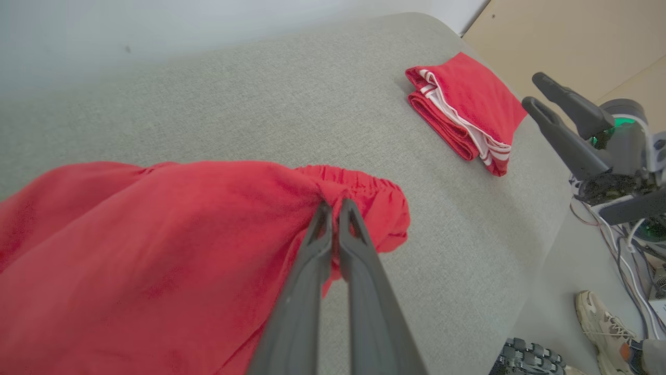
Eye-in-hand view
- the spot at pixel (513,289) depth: 28.2 cm
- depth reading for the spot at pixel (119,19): 32.4 cm
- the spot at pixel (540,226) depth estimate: 34.8 cm
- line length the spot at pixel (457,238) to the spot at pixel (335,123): 18.8 cm
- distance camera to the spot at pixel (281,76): 31.4 cm
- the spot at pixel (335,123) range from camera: 29.5 cm
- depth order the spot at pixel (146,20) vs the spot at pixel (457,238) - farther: The spot at pixel (146,20)
